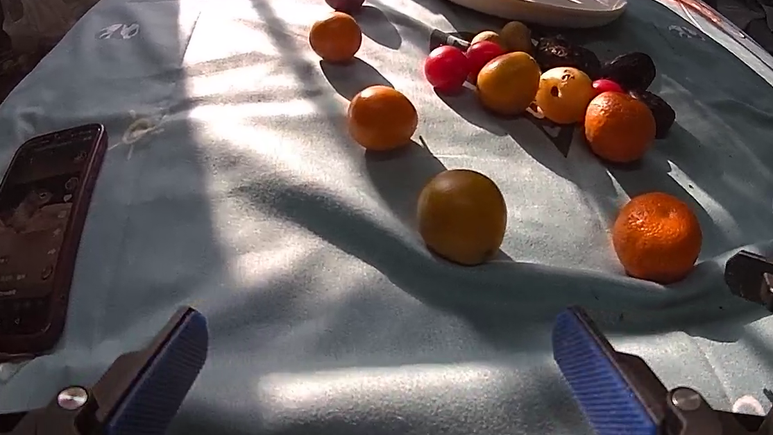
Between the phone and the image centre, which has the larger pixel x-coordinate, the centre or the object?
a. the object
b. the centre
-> b. the centre
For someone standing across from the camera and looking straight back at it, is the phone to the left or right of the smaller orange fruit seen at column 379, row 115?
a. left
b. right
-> b. right
